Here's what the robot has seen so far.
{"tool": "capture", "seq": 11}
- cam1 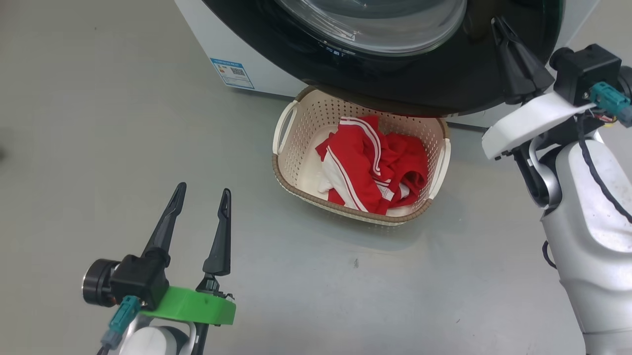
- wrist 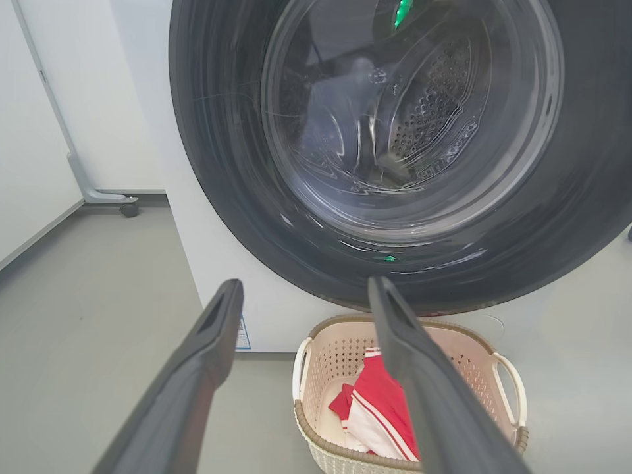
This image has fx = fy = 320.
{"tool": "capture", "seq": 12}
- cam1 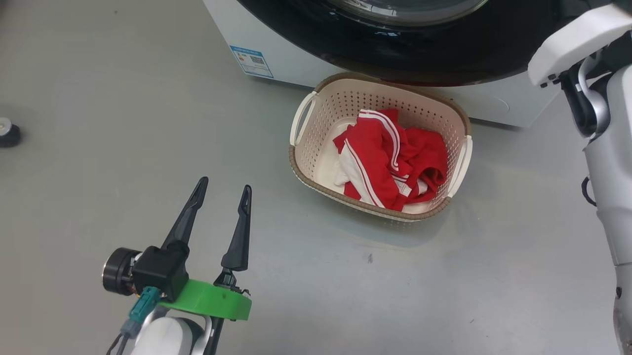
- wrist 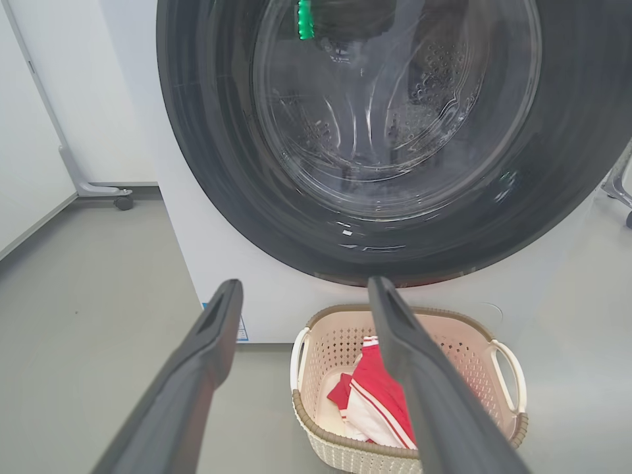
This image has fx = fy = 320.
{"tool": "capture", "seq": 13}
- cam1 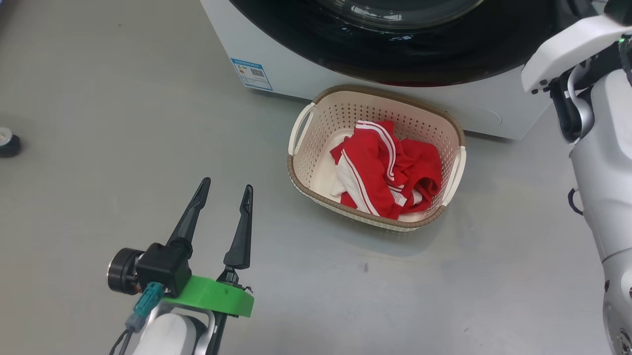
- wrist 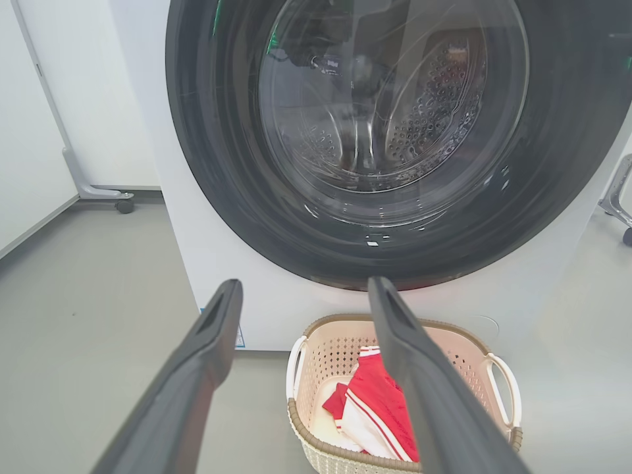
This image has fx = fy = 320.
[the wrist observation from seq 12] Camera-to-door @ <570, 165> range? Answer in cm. roughly 33.8 cm
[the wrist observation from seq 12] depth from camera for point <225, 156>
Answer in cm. roughly 37.2 cm
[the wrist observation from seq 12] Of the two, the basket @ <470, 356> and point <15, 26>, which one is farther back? point <15, 26>
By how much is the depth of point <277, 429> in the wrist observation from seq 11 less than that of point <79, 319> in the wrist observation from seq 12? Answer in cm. 16.7 cm
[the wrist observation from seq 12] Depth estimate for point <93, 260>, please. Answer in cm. roughly 83.2 cm
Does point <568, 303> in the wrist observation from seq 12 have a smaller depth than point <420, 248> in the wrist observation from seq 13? no
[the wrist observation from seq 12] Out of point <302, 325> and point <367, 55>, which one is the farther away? point <302, 325>
